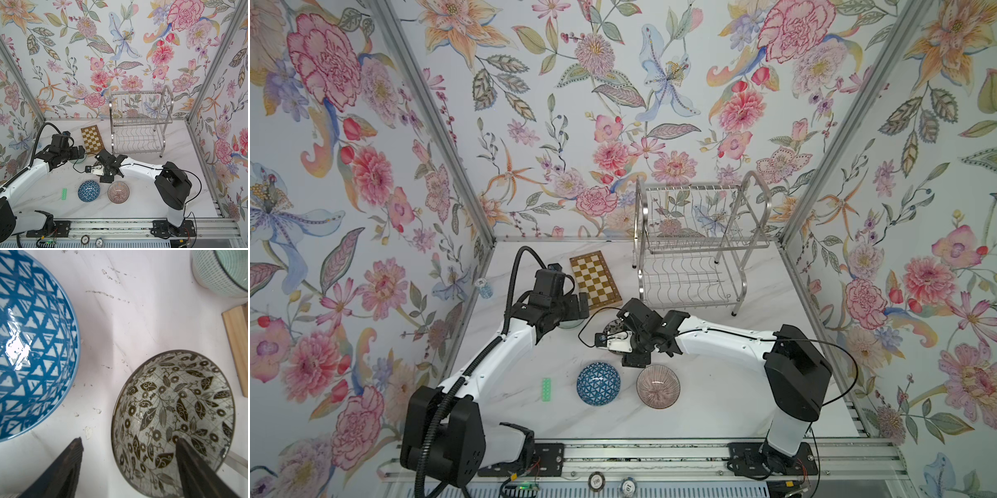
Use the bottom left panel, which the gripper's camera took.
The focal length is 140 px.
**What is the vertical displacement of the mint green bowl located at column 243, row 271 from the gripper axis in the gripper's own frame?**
up: 0.109 m

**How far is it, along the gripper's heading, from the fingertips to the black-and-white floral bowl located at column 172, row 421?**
about 0.060 m

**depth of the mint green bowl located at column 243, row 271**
about 0.168 m

